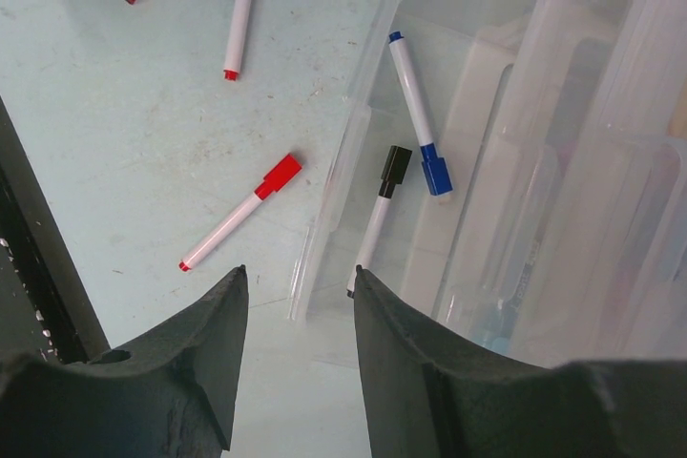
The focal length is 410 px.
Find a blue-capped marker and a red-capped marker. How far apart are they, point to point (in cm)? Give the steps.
Blue-capped marker: at (434, 166), depth ≈ 26.5 cm
Red-capped marker: at (282, 172), depth ≈ 26.6 cm
Gap in the image plane ≈ 9.8 cm
Depth gap = 26.6 - 26.5 = 0.1 cm
Total distance = √(gap in the image plane² + depth gap²) = √(9.8² + 0.1²) = 9.8 cm
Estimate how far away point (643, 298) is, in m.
0.137
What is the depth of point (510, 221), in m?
0.204
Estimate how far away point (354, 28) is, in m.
0.262
